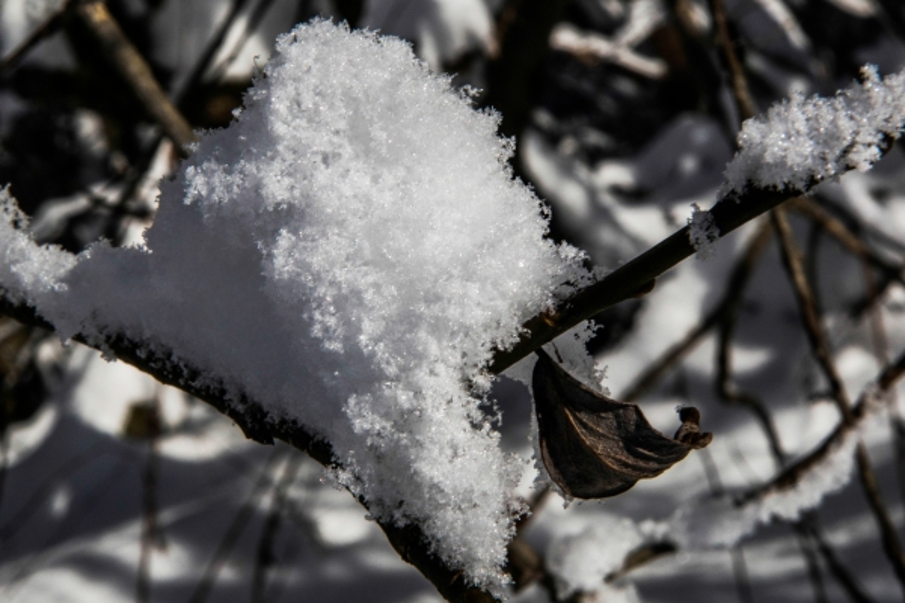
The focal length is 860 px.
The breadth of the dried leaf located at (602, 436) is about 25 millimeters.
